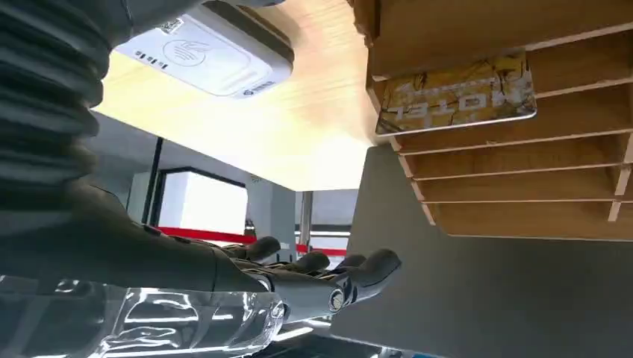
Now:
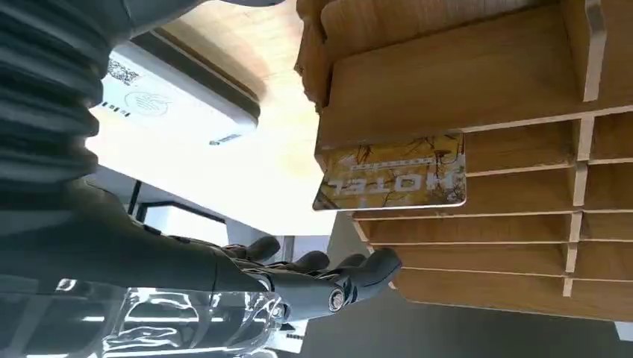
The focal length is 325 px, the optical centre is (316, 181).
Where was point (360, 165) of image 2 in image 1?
[419, 91]
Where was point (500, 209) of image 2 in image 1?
[554, 133]
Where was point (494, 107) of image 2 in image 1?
[562, 19]
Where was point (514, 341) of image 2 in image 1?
[549, 272]
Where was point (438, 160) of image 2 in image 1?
[502, 79]
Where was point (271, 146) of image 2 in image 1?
[302, 95]
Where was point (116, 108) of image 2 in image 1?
[153, 60]
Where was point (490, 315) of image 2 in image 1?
[525, 250]
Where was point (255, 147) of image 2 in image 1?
[286, 97]
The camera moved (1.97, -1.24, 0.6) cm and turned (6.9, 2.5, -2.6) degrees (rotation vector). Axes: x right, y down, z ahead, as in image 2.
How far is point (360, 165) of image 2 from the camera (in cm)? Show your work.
Match in image 1: (419, 91)
Lens distortion: small
Corrected for the turn = (419, 91) rotated by (-6.9, -2.5, 2.6) degrees = (404, 137)
Parallax in x = 404 − 360 = 44 px
Pixels from centre = 404 − 316 = 88 px
Depth = (focal length × move right − pixels from centre × move ahead) ÷ parallax = (325 × 1.97 − 88 × 0.6) ÷ 44 = (640.25 − 52.8) ÷ 44 = 587.45 ÷ 44 = 13.4 cm
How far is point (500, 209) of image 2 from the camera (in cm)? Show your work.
Match in image 1: (554, 133)
Lens distortion: small
Corrected for the turn = (554, 133) rotated by (-6.9, -2.5, 2.6) degrees = (532, 183)
Parallax in x = 532 − 500 = 32 px
Pixels from centre = 532 − 316 = 216 px
Depth = (focal length × move right − pixels from centre × move ahead) ÷ parallax = (325 × 1.97 − 216 × 0.6) ÷ 32 = (640.25 − 129.6) ÷ 32 = 510.65 ÷ 32 = 16.0 cm
